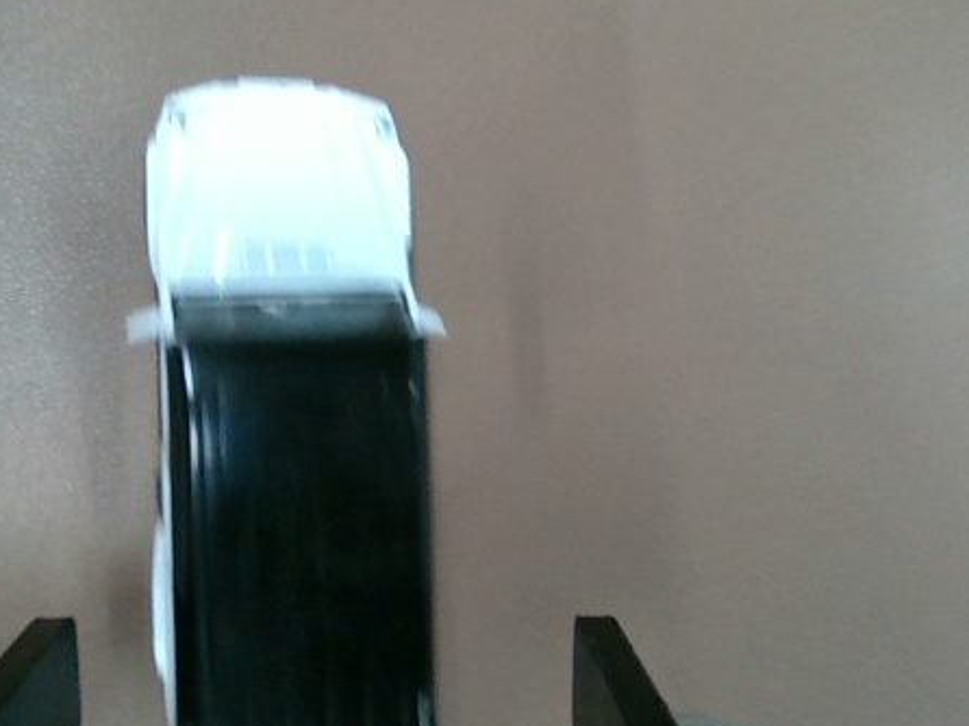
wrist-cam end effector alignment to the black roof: left: 2 millimeters, up: 35 millimeters
